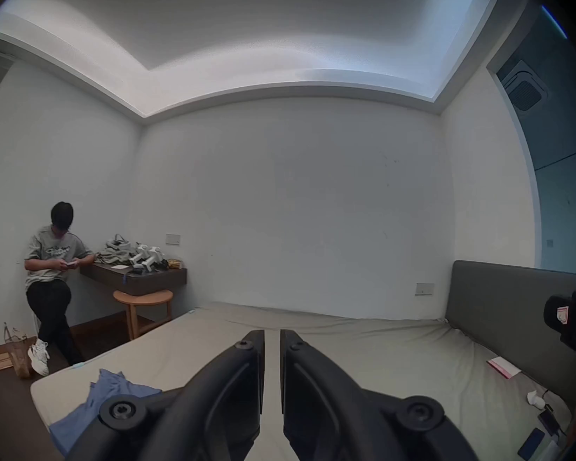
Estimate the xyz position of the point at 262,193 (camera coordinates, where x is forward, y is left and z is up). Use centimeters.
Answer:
(153.2, 19.7, 29.4)

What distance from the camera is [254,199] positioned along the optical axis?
1536 mm

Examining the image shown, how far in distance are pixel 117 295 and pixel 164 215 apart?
910mm

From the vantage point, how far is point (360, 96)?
146.1 cm

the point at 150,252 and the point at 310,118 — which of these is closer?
the point at 150,252

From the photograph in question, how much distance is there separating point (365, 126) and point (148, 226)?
2.22 m

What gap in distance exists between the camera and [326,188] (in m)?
1.47

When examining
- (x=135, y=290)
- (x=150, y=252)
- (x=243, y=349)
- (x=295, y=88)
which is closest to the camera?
(x=243, y=349)

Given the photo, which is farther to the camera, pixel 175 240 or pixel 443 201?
pixel 175 240

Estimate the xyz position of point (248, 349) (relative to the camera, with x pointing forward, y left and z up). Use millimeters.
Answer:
(78, 17, -54)

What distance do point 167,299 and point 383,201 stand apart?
5.557 ft

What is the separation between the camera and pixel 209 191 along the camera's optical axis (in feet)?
5.24

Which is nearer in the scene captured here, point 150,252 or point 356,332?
point 356,332

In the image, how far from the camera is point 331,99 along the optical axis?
152.3cm

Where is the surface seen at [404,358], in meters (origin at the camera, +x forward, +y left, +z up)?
(0.758, -0.607, -0.626)

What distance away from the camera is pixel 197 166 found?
1.64m

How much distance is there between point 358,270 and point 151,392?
4.613 ft

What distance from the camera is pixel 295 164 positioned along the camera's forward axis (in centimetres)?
151.6

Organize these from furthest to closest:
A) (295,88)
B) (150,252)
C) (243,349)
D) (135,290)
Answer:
(295,88), (150,252), (135,290), (243,349)

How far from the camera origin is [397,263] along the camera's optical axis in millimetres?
1351

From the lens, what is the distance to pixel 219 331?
0.98 m

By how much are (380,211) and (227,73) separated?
190.8 cm

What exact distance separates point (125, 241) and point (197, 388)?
6.852 feet
